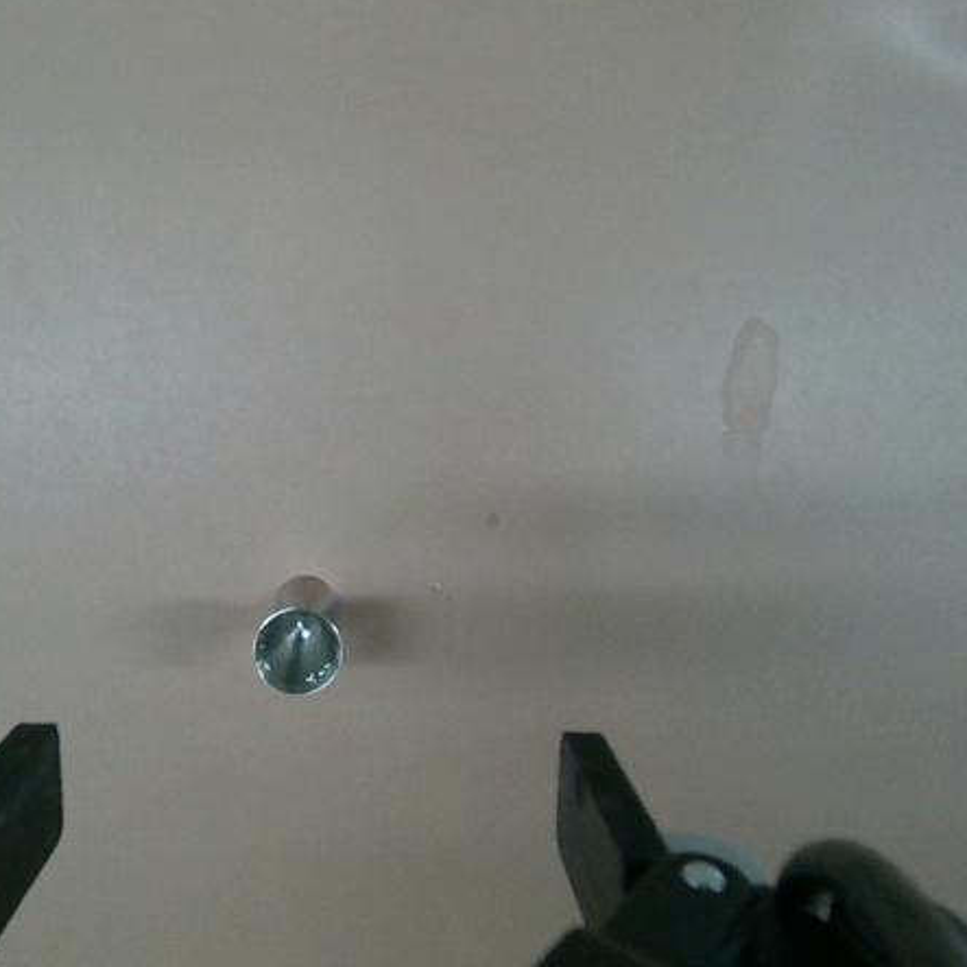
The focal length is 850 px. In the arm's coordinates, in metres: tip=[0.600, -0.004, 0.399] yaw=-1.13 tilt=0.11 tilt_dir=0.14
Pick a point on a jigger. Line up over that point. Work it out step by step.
Jigger: pixel (302, 645)
Going straight down, the gripper lands at: (330, 552)
Offset right in the picture ≈ -0.016 m
Offset up in the picture ≈ -0.040 m
Picture right, in the arm's axes = (cos(yaw), sin(yaw)) = (cos(-1.13), sin(-1.13)) = (0.427, -0.904)
Picture up, in the arm's axes = (-sin(yaw), cos(yaw)) = (0.904, 0.427)
Move = offset right × picture right + offset up × picture up = -0.016 × (0.427, -0.904) + (-0.040) × (0.904, 0.427) = (-0.043, -0.003) m
New position = tip + move = (0.600, -0.004) + (-0.043, -0.003) = (0.557, -0.007) m
Length of the move = √((-0.043)² + (-0.003)²) = 0.043 m
Lined up before moving (within 0.02 m)? 0.043 ≥ 0.02, so no
